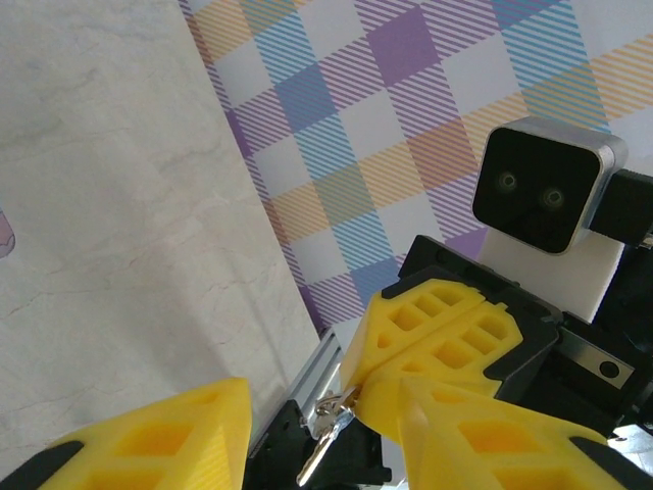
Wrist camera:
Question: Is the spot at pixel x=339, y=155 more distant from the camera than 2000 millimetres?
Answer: nope

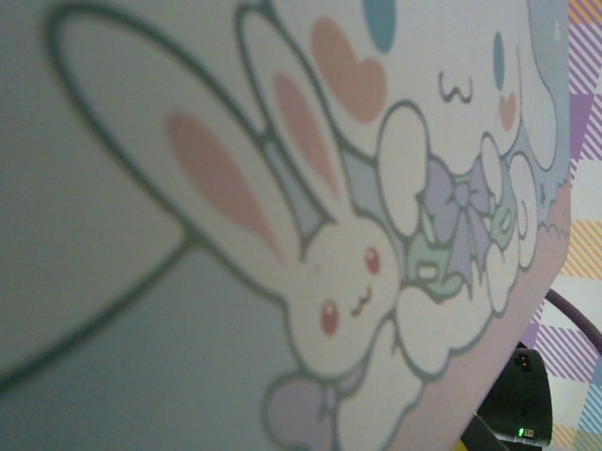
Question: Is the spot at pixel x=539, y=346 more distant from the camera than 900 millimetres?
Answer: nope

